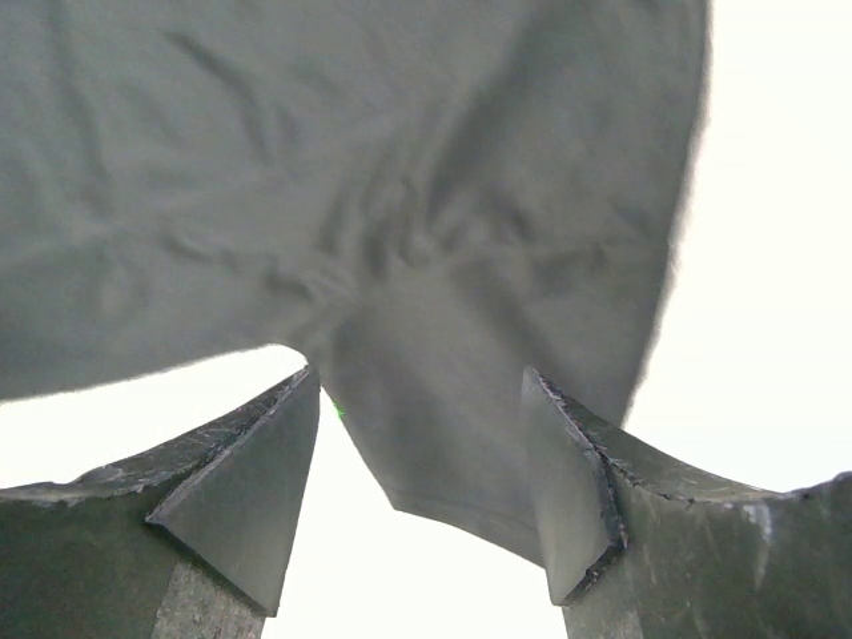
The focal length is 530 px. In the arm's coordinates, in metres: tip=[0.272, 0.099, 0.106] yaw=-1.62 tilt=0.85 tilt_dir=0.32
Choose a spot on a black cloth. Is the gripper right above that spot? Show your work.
Black cloth: at (421, 193)
Spot straight below the gripper: (506, 338)
Error right in the picture ≈ -0.041 m
Error up in the picture ≈ 0.066 m
Picture right, in the arm's axes = (cos(yaw), sin(yaw)) = (cos(-1.62), sin(-1.62)) = (-0.049, -0.999)
Picture up, in the arm's axes = (-sin(yaw), cos(yaw)) = (0.999, -0.049)
Move = error right * picture right + error up * picture up = -0.041 * (-0.049, -0.999) + 0.066 * (0.999, -0.049) = (0.068, 0.038) m
Target = tip + move = (0.272, 0.099) + (0.068, 0.038) = (0.340, 0.137) m
Length of the move = sqrt(0.068^2 + 0.038^2) = 0.078 m
Lined up (within 0.02 m)? 0.078 >= 0.02, so no
